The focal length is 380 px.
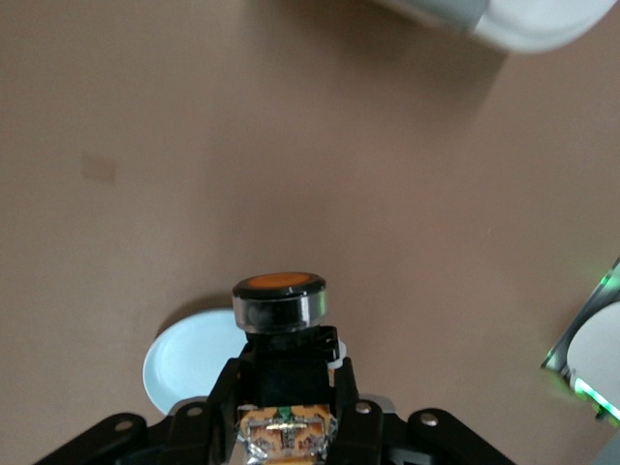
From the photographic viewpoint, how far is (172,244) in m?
0.400

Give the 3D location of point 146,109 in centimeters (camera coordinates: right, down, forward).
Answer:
(-15.3, -11.7, 34.4)

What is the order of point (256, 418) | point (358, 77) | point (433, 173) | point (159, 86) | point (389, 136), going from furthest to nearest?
point (433, 173), point (389, 136), point (358, 77), point (159, 86), point (256, 418)

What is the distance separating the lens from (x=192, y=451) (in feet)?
0.297

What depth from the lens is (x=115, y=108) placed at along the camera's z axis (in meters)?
0.339

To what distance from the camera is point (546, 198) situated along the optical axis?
452 millimetres

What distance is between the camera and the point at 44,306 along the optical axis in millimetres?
405

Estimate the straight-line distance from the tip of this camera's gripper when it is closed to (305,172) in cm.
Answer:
26.2

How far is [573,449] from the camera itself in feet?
2.231

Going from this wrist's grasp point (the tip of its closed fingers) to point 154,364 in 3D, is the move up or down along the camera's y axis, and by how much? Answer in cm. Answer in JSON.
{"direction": "down", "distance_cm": 9.2}

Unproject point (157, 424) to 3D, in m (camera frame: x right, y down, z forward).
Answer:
(-0.048, 0.059, 0.116)

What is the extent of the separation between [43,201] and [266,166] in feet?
0.719

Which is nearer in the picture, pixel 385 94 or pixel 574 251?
pixel 385 94

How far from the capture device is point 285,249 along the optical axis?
1.390ft

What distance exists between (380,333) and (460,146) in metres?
0.253

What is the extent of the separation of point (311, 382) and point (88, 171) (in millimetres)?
328

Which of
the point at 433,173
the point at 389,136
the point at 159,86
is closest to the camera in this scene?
the point at 159,86

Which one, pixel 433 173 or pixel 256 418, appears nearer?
pixel 256 418

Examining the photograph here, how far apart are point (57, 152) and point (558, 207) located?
1.821 feet

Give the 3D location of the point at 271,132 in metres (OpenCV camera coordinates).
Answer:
(-0.041, -0.103, 0.370)

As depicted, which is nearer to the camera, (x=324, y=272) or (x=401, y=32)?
(x=401, y=32)

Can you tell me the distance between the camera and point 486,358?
1.799 feet

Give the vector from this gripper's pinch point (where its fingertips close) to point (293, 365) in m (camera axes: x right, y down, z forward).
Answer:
(0.003, -0.014, -0.025)

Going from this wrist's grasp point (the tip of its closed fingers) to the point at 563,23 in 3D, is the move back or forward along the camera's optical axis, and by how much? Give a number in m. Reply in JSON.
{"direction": "forward", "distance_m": 0.065}

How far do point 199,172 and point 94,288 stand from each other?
0.576ft

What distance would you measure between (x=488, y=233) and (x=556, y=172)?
0.340ft

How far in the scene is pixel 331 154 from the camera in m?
0.389
